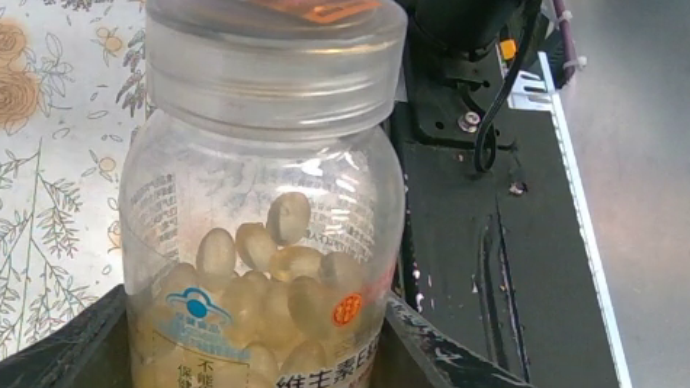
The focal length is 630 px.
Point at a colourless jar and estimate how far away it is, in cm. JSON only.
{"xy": [263, 175], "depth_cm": 9.0}
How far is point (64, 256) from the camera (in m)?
0.334
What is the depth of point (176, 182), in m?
0.094
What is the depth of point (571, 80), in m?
0.464
